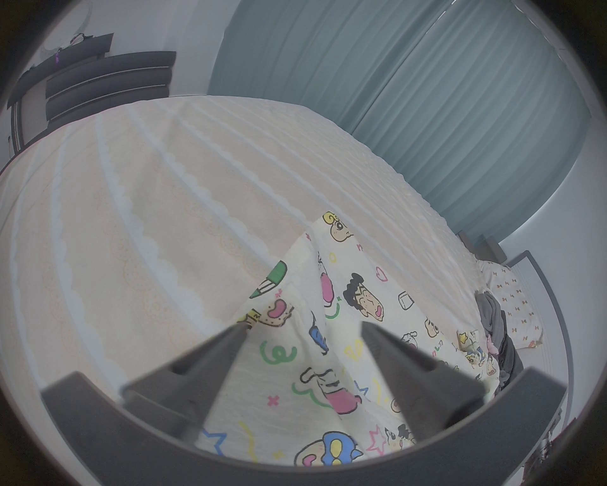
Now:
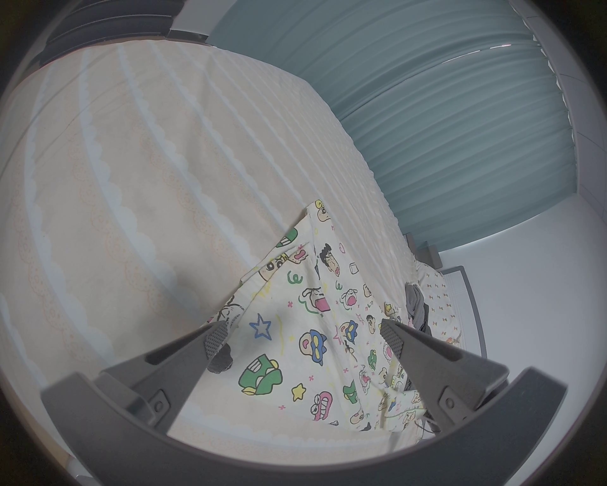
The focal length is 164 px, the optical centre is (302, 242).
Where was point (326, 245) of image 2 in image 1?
[354, 275]
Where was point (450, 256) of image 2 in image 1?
[512, 243]
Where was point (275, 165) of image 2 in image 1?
[260, 183]
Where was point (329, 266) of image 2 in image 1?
[363, 308]
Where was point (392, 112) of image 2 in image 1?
[399, 106]
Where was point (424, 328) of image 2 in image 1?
[506, 340]
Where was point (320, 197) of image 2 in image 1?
[333, 209]
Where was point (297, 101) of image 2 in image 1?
[294, 121]
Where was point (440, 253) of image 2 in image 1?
[500, 244]
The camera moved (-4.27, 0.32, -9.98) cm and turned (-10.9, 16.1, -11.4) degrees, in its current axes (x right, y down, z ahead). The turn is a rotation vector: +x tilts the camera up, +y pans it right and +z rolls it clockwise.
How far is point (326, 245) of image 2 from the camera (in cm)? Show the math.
Match in image 1: (354, 275)
Lens distortion: small
With the camera's turn undone = (354, 275) rotated by (10.9, -16.1, 11.4) degrees = (302, 247)
Disparity in x = 302 - 326 = -24 px
Pixels from centre = 302 - 302 = 0 px
Depth = (focal length * move right - pixels from centre * move ahead) / disparity = (164 * (-4.27) - 0 * (-9.98)) / (-24) = (-700.28 - 0) / (-24) = -700.28 / (-24) = 29.2 cm
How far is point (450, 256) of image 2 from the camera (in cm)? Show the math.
Match in image 1: (512, 243)
Lens distortion: too large to triangulate
Depth by eye ~ 138.8 cm
